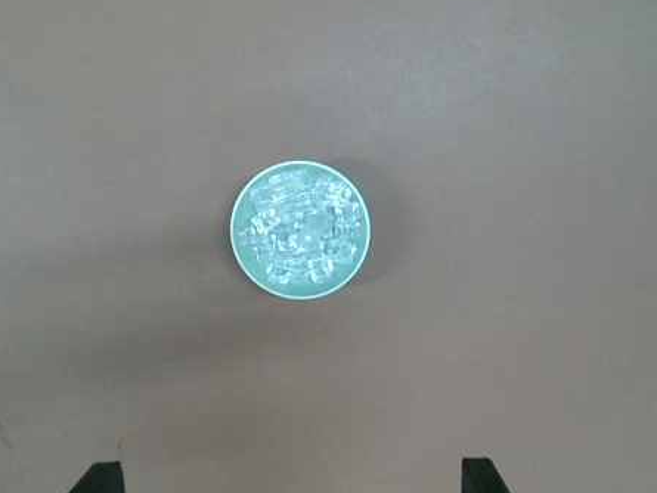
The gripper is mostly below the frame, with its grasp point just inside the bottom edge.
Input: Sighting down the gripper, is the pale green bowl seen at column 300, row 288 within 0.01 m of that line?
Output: No.
